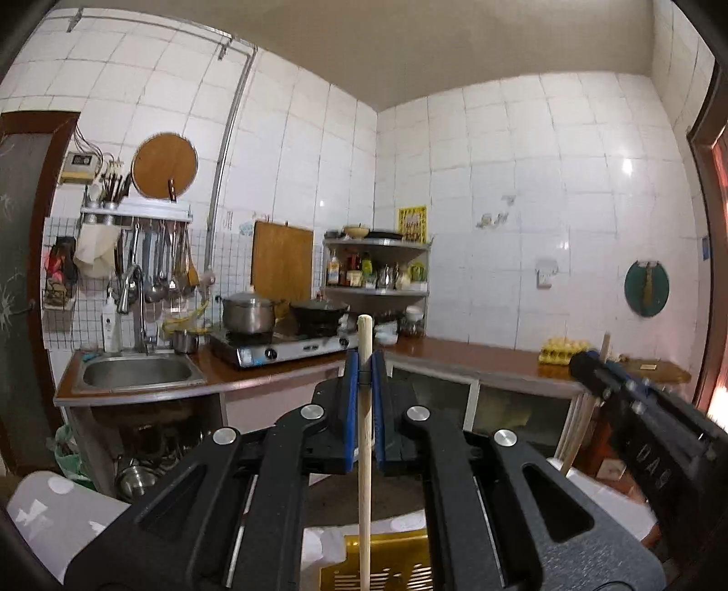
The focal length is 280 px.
Can you see the sink? Reply YES or NO.
YES
Give me the depth of the gas stove. I need it in inches.
43.6 inches
Give a pixel on a steel pot, and its distance along the optical axis in inches.
249,312, 43.7 inches
Point 571,355 is how far from the camera? I need it in inches.
43.4 inches
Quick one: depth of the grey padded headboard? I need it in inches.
I can't spot any grey padded headboard.
I'm wondering how far point 190,157 is from point 473,161. I need it in inches.
70.5 inches
